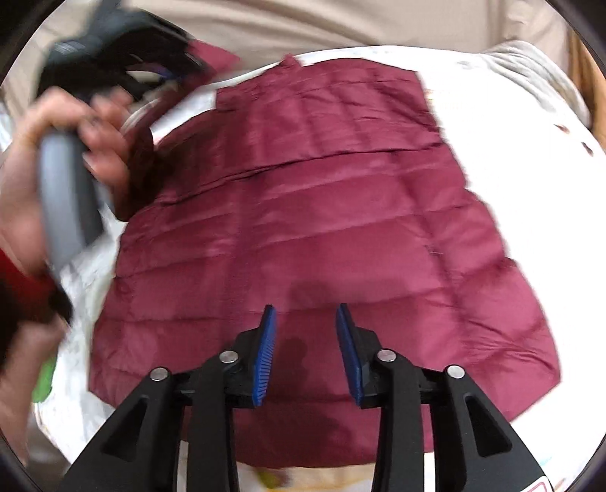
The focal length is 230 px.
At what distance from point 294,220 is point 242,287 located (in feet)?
0.248

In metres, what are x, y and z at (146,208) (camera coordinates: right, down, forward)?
(-0.249, -0.073, 0.304)

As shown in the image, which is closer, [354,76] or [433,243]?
[433,243]

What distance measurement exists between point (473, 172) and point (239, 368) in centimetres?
30.8

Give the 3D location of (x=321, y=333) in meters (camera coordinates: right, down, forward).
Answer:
(0.012, 0.054, 0.156)

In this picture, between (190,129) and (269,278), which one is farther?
(190,129)

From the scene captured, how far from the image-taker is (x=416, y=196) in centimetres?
19.4

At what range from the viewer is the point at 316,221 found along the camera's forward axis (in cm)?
20.5

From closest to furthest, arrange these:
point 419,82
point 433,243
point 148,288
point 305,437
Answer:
1. point 305,437
2. point 433,243
3. point 148,288
4. point 419,82

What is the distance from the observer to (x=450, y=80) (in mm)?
284

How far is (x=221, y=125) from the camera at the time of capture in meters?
0.335

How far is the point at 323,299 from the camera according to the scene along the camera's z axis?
169 mm

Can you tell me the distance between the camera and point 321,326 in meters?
0.160

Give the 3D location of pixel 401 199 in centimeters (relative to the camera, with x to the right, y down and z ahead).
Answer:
(8.8, -5.0, 19.6)

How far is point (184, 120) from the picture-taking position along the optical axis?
43.3 centimetres

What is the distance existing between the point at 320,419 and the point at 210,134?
0.408 m

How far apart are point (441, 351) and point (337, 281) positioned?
9.1 cm

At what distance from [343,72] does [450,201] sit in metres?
0.292

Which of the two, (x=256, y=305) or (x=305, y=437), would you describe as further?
(x=256, y=305)

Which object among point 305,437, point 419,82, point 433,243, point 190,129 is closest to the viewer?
point 305,437

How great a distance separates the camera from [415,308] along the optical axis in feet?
0.481

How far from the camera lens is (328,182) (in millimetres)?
224

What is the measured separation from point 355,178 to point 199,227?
0.577ft
